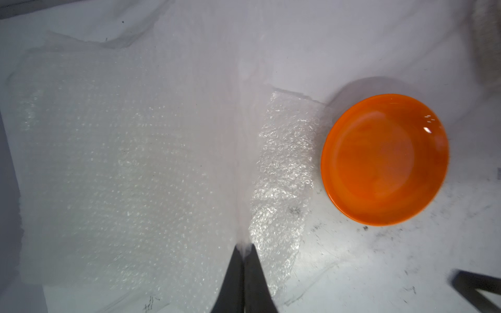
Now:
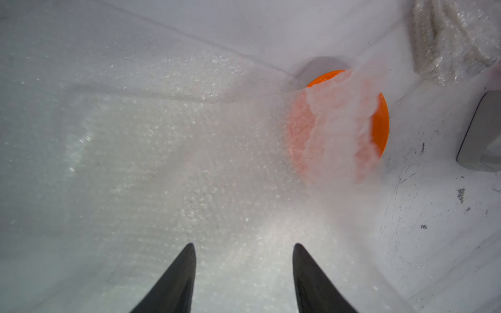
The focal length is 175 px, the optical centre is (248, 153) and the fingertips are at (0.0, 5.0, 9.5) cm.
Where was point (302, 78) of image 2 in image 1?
[334, 105]
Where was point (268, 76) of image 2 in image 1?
[295, 107]
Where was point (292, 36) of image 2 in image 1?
[323, 63]
